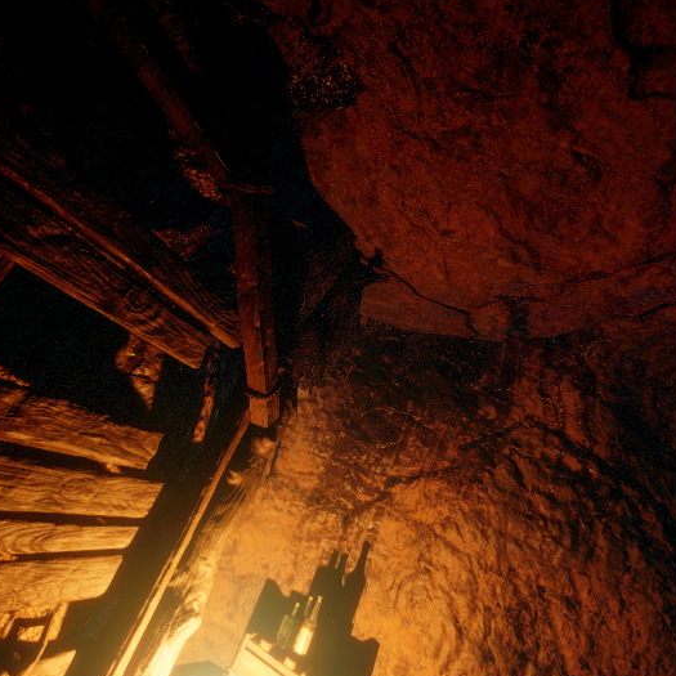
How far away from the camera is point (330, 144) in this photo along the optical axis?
9.54ft

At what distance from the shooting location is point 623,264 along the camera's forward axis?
2636mm

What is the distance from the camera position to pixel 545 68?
1707 mm

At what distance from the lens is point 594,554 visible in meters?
3.66

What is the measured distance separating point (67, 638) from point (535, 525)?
12.1 ft

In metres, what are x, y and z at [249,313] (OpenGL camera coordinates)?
(-0.59, 0.17, -2.81)

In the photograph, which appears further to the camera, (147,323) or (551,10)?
(147,323)

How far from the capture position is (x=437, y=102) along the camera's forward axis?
6.87 feet

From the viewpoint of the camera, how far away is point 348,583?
14.7 ft

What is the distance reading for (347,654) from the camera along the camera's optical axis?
4208mm

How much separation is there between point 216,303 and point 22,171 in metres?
1.35

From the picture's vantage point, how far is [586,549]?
3675 millimetres

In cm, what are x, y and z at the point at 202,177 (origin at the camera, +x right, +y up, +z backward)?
(-85, 102, -261)

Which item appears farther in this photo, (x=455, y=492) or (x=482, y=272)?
(x=455, y=492)

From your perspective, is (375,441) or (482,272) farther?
(375,441)

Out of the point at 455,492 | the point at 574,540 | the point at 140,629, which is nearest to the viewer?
the point at 140,629

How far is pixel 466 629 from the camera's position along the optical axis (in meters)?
3.70

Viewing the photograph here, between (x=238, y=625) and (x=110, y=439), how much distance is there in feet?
10.9

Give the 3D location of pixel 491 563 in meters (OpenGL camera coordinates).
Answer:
(1.43, -2.09, -3.86)

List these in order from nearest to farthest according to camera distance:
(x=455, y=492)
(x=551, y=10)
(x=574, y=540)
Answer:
1. (x=551, y=10)
2. (x=574, y=540)
3. (x=455, y=492)

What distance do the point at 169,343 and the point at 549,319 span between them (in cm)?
328

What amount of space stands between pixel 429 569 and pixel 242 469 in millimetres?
2126

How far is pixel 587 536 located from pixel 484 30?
401cm
